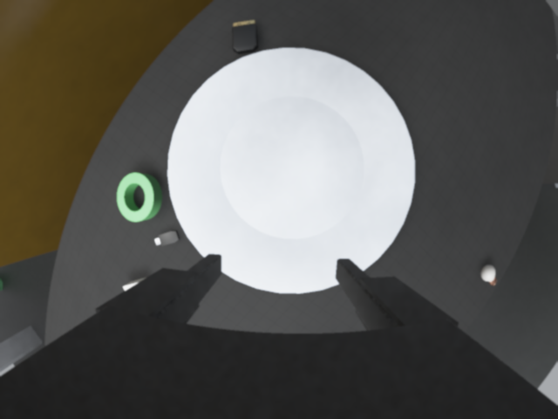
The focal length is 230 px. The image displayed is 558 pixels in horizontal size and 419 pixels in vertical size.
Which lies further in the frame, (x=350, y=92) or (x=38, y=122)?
(x=38, y=122)

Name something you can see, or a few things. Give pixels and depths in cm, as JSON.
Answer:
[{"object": "plug", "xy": [167, 237], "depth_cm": 24.3}, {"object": "bulb", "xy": [488, 274], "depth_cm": 22.0}, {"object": "plate", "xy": [290, 168], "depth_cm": 23.4}]

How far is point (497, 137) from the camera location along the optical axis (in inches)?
8.80

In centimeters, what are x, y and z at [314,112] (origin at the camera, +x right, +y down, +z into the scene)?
(3.7, -10.2, 22.8)

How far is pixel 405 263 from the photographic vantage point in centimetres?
24.2

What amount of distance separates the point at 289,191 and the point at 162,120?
0.172 m

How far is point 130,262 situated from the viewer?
9.95 inches

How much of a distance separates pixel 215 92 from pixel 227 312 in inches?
9.76

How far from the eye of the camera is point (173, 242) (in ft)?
0.797

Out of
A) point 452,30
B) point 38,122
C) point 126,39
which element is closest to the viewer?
point 452,30

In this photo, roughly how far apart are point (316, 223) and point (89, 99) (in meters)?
0.596

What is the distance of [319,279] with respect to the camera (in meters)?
0.231

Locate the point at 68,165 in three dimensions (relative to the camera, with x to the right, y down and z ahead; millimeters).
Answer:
(-579, -121, 447)

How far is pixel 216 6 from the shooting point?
0.728ft

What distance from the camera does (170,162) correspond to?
22.4 centimetres

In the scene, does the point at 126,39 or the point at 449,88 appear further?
the point at 126,39

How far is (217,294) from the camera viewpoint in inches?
9.91

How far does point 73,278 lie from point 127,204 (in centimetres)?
19.7
